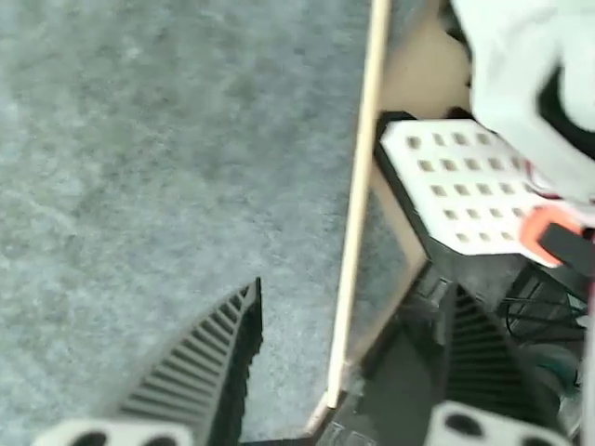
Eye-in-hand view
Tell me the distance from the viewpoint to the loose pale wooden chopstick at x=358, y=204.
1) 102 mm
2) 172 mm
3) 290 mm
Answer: 2)
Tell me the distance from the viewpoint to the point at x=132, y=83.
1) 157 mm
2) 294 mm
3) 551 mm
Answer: 1)
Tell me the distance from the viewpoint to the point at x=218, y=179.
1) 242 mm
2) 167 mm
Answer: 2)
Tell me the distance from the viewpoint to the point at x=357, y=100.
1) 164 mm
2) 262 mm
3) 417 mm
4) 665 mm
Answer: 1)
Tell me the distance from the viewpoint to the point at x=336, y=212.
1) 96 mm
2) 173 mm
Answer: 2)
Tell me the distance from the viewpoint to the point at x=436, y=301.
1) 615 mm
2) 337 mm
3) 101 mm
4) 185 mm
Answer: 4)
